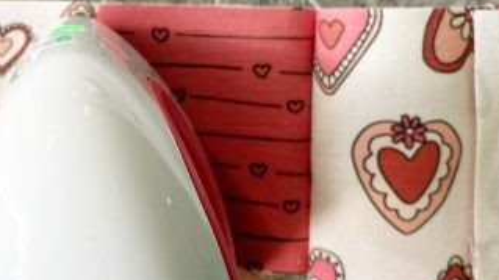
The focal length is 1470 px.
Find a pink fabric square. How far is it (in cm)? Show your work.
Position in the image: (241, 110)
Opposite edges: (197, 7), (304, 269)
Size in pixels = sqrt((304 - 197)^2 + (269 - 7)^2) = 283 px
Actual size ≈ 6.9 cm
Distance = focal length * actual size / size in pixels = 1470 * 6.9 / 283 = 35.8 cm
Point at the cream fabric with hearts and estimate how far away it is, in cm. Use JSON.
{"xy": [393, 152], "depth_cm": 35.5}
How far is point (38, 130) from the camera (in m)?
0.29
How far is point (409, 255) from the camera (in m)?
0.36
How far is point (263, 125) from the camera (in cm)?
35.7
